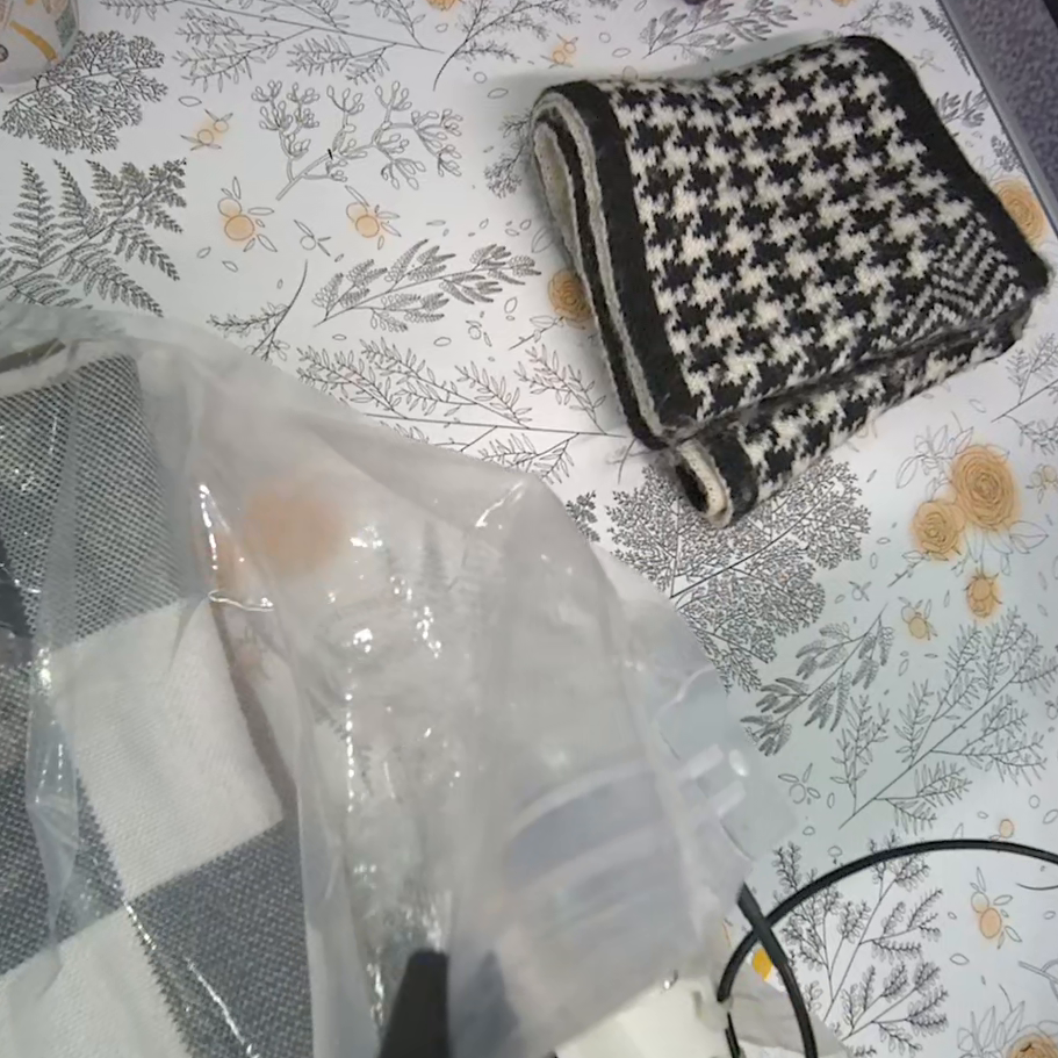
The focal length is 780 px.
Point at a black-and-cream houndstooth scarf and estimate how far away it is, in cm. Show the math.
Position in the image: (803, 259)
Edge pixels: (670, 79), (877, 409)
Span in the image = √((877 − 670)² + (409 − 79)²) = 390 px
Real span ≈ 17.4 cm
Depth = focal length × real span ÷ span in the image = 780 × 17.4 ÷ 390 = 34.8 cm
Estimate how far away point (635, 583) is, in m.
0.34
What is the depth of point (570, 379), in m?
0.37
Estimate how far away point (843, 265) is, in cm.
36.0
